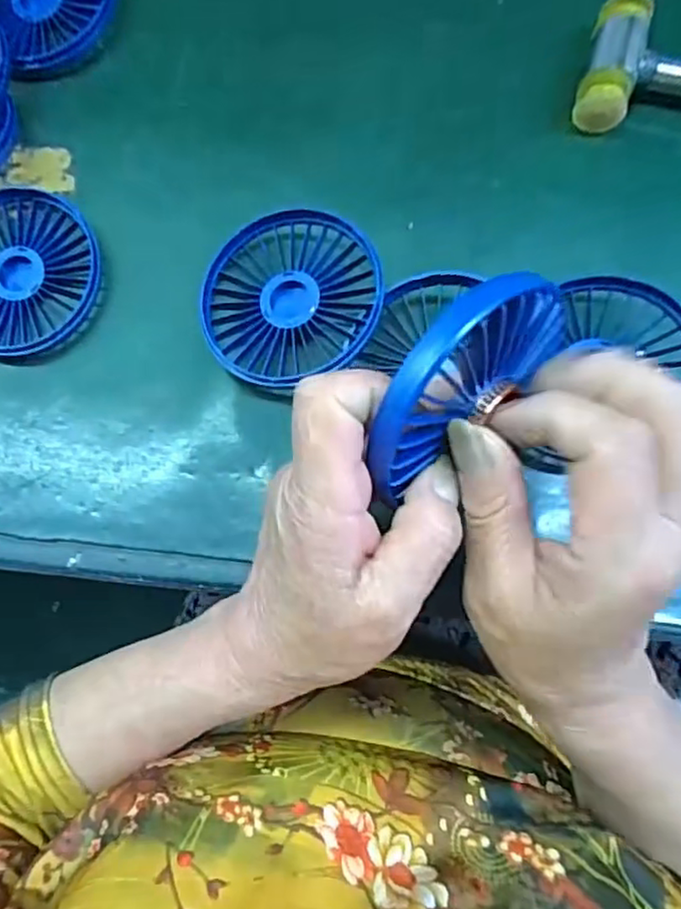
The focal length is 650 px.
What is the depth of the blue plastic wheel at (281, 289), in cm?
31.8
